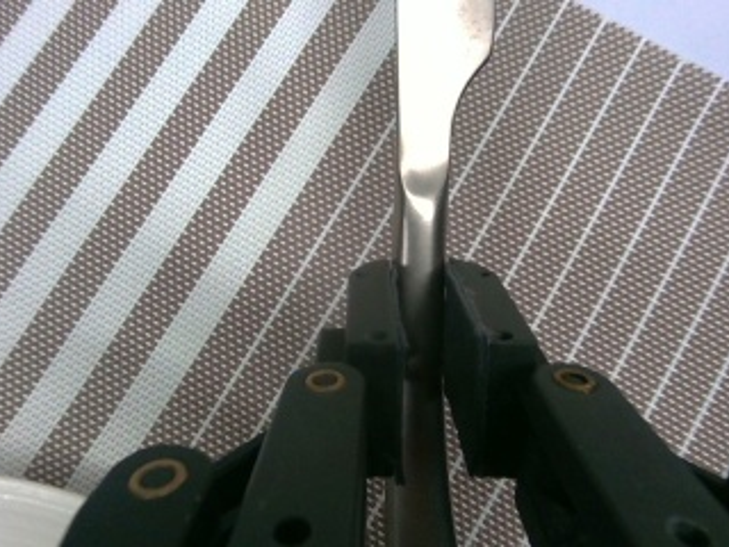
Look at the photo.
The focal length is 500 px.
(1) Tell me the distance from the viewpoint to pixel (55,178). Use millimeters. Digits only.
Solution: 141
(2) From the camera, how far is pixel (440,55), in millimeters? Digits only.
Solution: 98
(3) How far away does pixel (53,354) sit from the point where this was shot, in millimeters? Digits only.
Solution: 136
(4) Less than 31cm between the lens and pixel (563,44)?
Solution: yes
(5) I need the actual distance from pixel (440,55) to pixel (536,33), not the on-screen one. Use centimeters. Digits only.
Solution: 6.8
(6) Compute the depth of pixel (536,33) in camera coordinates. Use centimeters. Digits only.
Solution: 14.7
